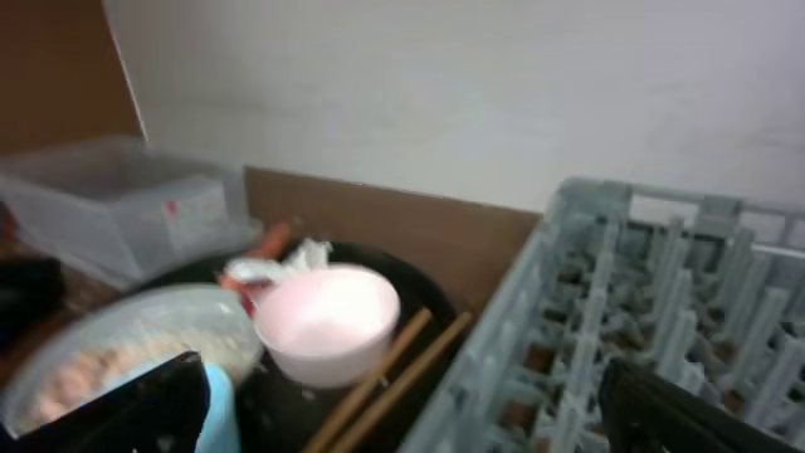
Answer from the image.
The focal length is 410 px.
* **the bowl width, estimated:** 11.4 cm
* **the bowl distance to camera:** 39.3 cm
